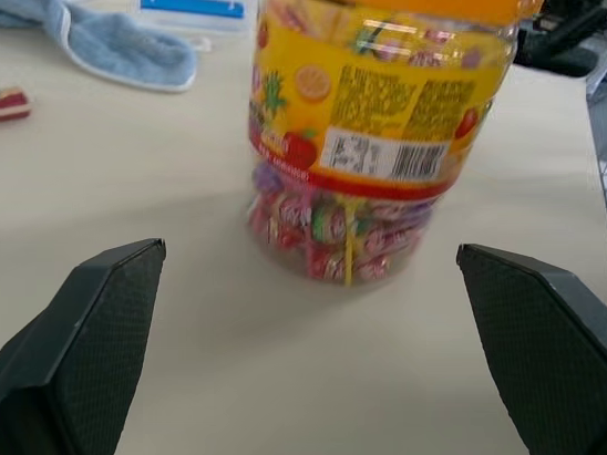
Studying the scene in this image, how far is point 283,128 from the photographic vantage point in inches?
7.87

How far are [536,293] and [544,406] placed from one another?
1.8 cm

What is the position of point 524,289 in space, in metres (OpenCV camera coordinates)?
(0.039, 0.011, 0.079)

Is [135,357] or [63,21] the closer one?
[135,357]

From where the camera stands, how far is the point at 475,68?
0.575 feet

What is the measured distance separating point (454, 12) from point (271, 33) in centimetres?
7.4

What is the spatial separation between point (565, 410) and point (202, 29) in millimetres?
635

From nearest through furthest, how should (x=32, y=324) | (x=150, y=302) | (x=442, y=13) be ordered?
(x=32, y=324) → (x=150, y=302) → (x=442, y=13)

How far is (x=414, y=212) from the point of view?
22.2 centimetres

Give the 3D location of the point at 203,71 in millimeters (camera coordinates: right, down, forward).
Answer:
(-113, -175, 485)

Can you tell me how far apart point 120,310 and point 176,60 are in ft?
1.515

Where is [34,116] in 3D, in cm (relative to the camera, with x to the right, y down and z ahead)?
(-22.2, -9.2, 35.0)

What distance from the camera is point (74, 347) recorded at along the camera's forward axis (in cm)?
5.9

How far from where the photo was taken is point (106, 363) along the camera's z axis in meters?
0.068

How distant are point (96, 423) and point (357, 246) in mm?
179

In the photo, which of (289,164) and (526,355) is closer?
(526,355)

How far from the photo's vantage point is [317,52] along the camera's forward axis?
0.173 m

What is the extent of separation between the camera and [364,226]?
0.223 m

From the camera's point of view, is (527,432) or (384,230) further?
(384,230)

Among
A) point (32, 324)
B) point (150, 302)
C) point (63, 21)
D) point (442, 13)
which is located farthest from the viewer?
point (63, 21)

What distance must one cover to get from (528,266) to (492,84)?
0.134 meters

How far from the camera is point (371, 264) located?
0.797 ft

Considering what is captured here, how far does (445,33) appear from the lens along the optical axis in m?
0.166
